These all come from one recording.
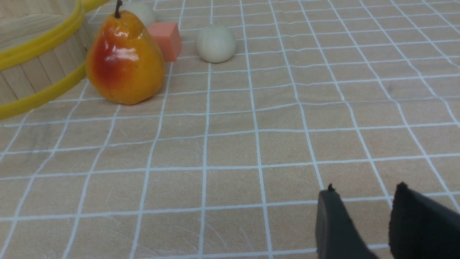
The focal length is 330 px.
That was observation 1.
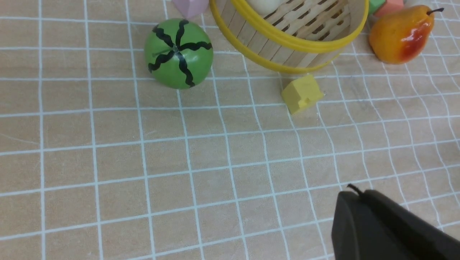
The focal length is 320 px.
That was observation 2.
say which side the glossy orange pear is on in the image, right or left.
right
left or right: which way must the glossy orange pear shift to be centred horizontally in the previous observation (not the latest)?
right
